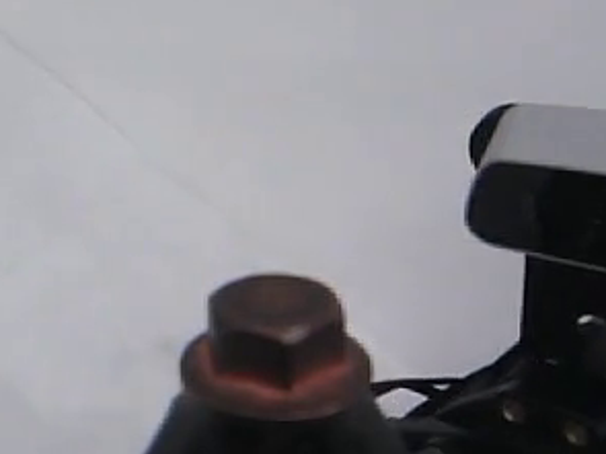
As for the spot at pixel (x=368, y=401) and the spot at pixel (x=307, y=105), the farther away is the spot at pixel (x=307, y=105).
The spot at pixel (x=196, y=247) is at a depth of 70.7 centimeters.
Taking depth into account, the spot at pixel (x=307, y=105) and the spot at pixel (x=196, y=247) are 12.9 centimeters apart.
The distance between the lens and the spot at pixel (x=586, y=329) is 23.0 centimeters.
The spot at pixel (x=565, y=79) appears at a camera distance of 60.6 centimeters.
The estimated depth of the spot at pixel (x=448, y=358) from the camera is 71.1 centimeters.
